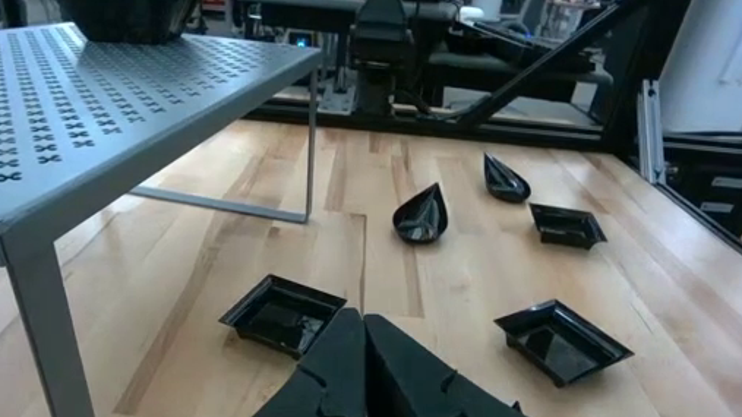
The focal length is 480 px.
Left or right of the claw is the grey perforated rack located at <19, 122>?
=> Left
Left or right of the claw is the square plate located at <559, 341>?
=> Right
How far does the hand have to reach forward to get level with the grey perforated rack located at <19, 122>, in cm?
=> 9.2 centimetres
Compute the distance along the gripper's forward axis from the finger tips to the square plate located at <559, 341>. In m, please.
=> 0.183 metres
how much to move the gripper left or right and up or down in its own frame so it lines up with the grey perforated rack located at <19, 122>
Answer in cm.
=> Left by 13.0 centimetres and up by 4.0 centimetres
